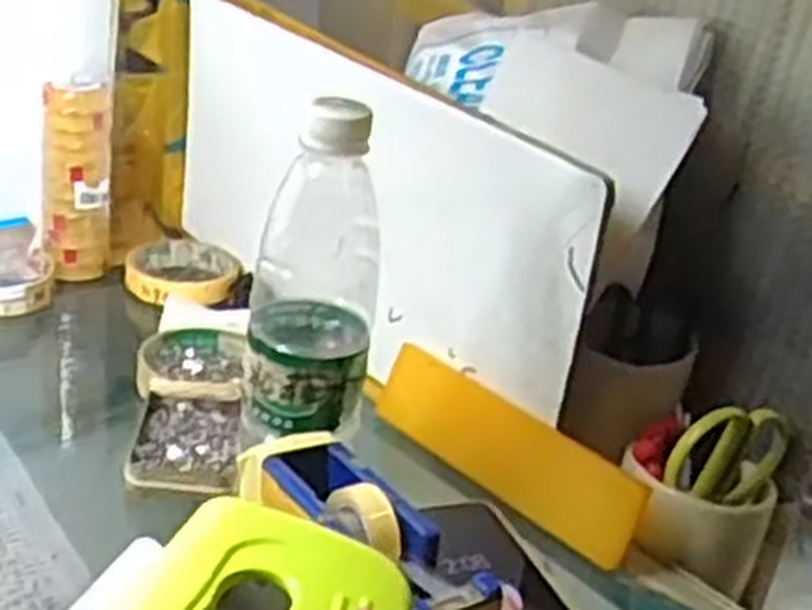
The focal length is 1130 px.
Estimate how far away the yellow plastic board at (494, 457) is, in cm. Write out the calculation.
Endpoints: (390, 372), (634, 535)
True size ≈ 16.9 cm
Apparent size = √((634 - 390)² + (535 - 372)²) = 293 px
Depth = focal length · true size / apparent size = 1130 · 16.9 / 293 = 65.2 cm
